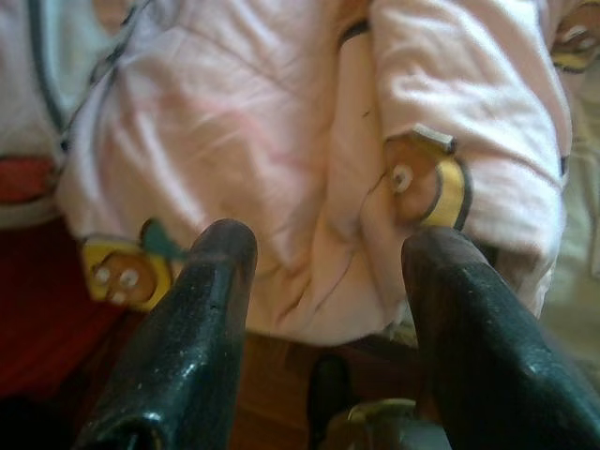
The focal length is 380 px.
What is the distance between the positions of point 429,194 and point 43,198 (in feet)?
0.912

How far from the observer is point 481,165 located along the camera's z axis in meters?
0.187

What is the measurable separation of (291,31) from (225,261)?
24.6cm

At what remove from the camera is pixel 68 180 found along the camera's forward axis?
0.270 meters

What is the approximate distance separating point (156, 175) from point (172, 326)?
227 millimetres

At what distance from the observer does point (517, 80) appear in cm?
20.1

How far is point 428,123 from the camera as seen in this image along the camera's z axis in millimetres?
195

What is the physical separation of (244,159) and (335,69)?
90 millimetres

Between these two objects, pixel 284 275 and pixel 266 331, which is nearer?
pixel 284 275

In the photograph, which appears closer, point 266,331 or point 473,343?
point 473,343

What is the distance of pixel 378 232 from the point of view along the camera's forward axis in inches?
8.59

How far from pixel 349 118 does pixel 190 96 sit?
0.368 feet

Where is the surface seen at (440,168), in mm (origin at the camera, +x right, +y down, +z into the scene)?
(69, -30, 189)

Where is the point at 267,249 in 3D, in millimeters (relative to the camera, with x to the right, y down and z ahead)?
(-25, 16, 269)

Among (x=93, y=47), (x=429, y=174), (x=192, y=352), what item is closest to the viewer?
(x=192, y=352)

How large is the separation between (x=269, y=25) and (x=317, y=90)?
0.203ft

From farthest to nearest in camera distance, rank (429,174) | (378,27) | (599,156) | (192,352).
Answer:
(599,156) → (378,27) → (429,174) → (192,352)

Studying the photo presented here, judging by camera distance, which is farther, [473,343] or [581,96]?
[581,96]

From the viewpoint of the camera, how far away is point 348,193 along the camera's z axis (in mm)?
229

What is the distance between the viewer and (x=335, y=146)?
0.779 feet

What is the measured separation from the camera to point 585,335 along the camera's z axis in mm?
288

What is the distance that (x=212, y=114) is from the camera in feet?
0.850

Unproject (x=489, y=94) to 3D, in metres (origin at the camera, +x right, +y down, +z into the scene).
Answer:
(0.098, -0.070, 0.196)
